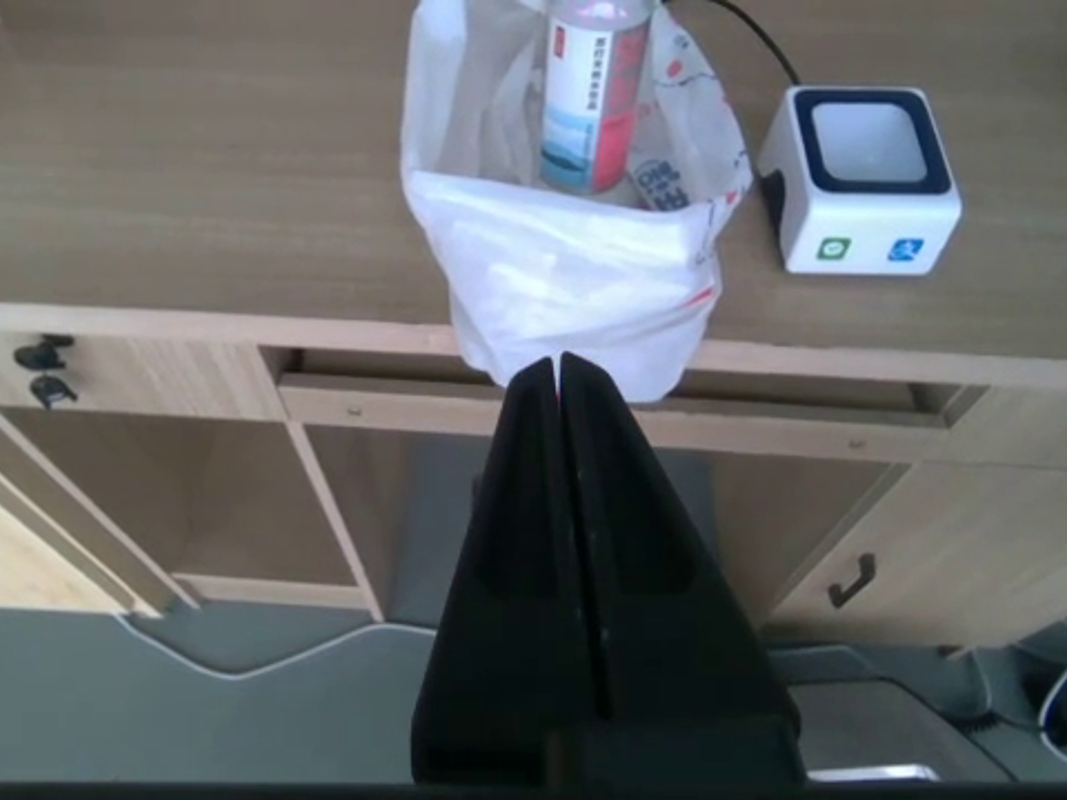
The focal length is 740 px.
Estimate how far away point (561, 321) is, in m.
0.384
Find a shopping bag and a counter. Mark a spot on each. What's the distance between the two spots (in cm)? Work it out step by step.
Shopping bag: at (550, 265), depth ≈ 37.5 cm
Counter: at (107, 201), depth ≈ 52.7 cm
Gap in the image plane ≈ 31.0 cm
Depth gap = 52.7 − 37.5 = 15.2 cm
Distance = √(gap in the image plane² + depth gap²) = √(31.0² + 15.2²) = 34.5 cm
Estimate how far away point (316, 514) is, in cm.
103.8
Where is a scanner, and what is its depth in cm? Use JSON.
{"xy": [865, 181], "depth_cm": 45.0}
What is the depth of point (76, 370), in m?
0.543
